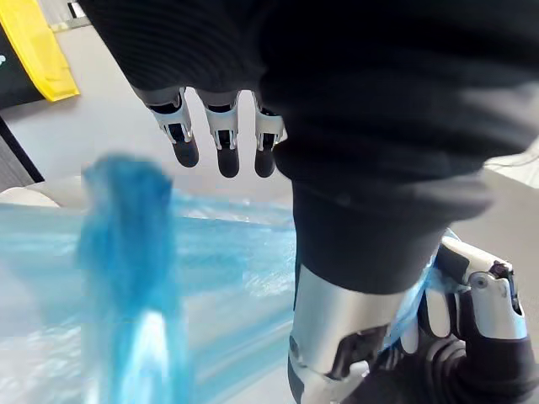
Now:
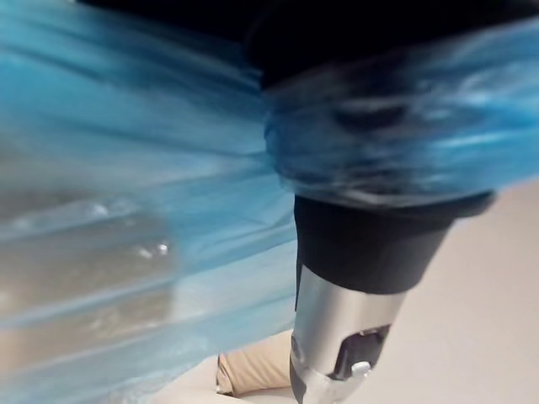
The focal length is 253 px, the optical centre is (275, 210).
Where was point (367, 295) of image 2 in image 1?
moved
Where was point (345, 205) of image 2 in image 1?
moved
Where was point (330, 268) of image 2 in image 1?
on the gripper
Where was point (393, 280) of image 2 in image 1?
on the gripper
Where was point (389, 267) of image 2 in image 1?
on the gripper
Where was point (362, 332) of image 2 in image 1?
on the gripper
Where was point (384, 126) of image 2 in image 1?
on the gripper
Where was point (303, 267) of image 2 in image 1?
on the gripper
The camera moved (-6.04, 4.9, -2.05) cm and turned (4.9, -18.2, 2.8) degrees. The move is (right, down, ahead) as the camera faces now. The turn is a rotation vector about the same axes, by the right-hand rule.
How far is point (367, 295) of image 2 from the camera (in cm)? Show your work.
In image 1: it moved, so can't triangulate
Estimated depth ≈ 8.6 cm
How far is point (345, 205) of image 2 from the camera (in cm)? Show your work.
In image 1: it moved, so can't triangulate
Estimated depth ≈ 7.6 cm
